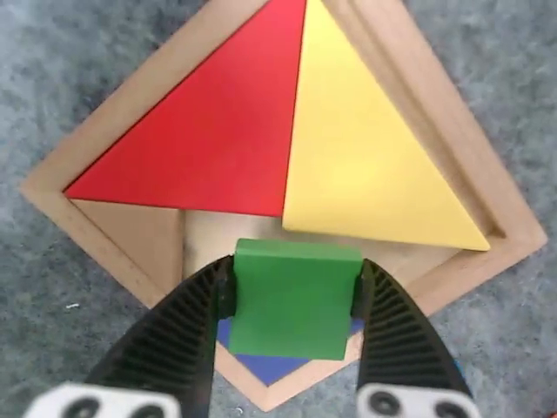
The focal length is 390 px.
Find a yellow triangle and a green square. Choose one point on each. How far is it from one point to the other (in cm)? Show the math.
Yellow triangle: at (358, 158), depth ~ 12.0 cm
Green square: at (291, 300), depth ~ 11.4 cm
Offset in the image plane ~ 4.7 cm
Depth offset = 12.0 - 11.4 = 0.6 cm
Straight-line distance = sqrt(offset in the image plane**2 + depth offset**2) = sqrt(4.7**2 + 0.6**2) = 4.7 cm
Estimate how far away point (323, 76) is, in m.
0.112
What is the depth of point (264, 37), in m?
0.109
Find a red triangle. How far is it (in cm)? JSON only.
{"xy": [210, 139], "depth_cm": 11.7}
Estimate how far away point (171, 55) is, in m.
0.111
